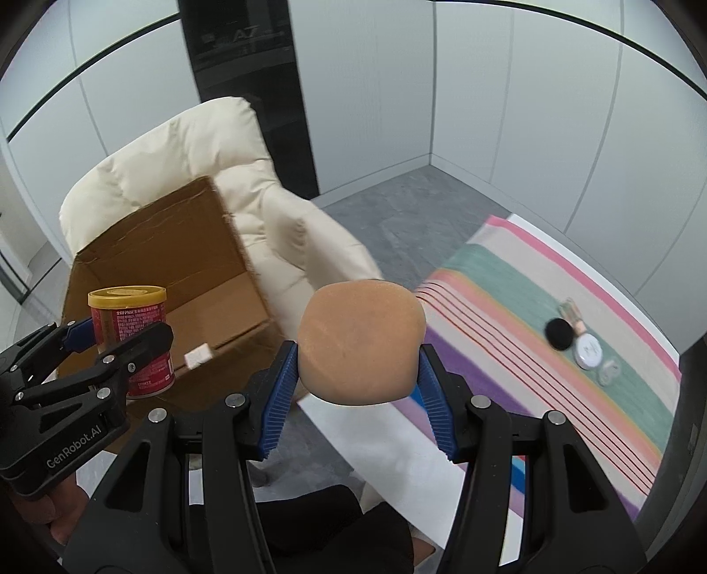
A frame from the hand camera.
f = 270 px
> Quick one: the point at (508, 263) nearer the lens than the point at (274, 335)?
No
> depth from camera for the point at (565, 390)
About 27.0 centimeters
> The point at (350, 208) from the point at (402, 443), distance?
About 115.4 centimeters
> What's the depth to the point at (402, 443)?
About 26.7 centimeters
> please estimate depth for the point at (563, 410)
About 25.3 centimeters
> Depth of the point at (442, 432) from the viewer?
About 7.3 centimeters
